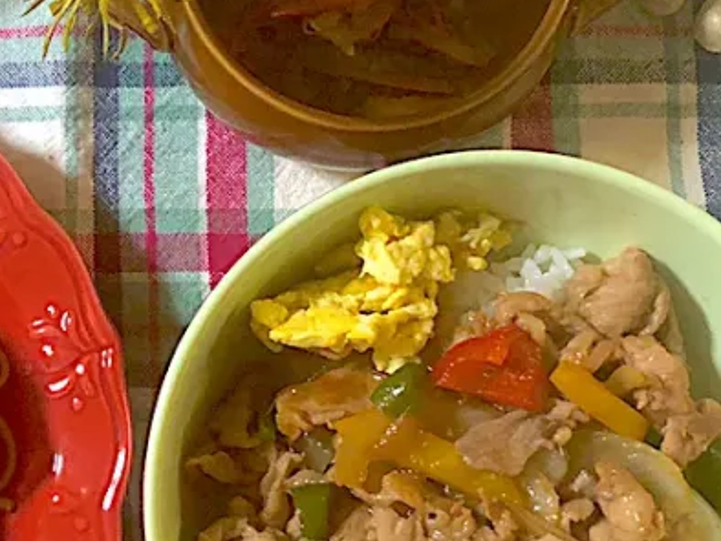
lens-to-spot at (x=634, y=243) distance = 17.9 inches.
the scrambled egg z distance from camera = 17.7 inches.
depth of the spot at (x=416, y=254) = 17.7 inches.
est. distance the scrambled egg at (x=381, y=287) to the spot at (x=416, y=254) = 0.4 inches.
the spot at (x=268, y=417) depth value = 18.3 inches.
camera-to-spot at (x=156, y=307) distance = 19.9 inches.
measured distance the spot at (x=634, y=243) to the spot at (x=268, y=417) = 3.8 inches.
